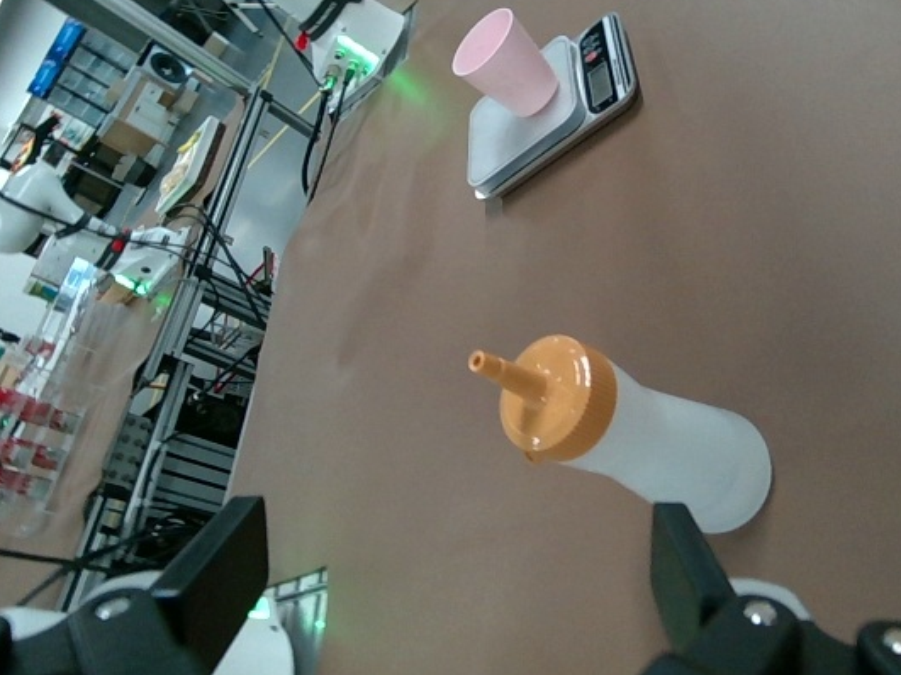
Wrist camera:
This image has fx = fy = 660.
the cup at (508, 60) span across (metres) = 0.067
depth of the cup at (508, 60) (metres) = 0.593
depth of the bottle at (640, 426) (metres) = 0.286
